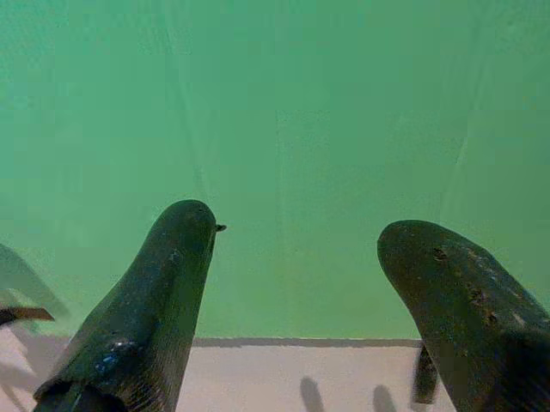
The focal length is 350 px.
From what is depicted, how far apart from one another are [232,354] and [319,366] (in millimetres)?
77

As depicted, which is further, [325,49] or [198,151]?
[198,151]

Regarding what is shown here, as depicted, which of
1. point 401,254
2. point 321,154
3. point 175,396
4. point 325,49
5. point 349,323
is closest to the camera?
point 175,396

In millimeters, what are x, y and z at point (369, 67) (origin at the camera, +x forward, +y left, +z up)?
(145, -40, 56)

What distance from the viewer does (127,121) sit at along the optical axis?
0.548ft

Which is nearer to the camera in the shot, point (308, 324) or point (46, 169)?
point (46, 169)

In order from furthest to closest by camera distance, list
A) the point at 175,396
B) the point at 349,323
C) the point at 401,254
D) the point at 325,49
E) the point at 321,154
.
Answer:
the point at 349,323
the point at 321,154
the point at 325,49
the point at 401,254
the point at 175,396

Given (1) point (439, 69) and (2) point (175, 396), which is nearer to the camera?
(2) point (175, 396)

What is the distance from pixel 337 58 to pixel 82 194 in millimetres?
155

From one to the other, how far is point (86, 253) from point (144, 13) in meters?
0.160

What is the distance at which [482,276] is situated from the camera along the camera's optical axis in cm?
6.7

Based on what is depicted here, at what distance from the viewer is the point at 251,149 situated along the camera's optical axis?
173 mm

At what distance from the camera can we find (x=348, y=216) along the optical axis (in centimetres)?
19.6

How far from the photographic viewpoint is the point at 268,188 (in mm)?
187

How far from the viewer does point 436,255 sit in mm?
76

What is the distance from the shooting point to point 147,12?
137 mm

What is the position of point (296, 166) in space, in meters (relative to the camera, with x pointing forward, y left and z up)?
(0.177, -0.011, 0.018)

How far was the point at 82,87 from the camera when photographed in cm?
15.8

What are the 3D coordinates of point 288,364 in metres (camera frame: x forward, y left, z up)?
(0.309, -0.012, -0.144)

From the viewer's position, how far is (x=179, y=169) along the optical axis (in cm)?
18.3

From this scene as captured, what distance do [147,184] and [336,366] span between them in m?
0.230

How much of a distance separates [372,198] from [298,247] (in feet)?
0.178

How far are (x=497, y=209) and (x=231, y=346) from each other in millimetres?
222
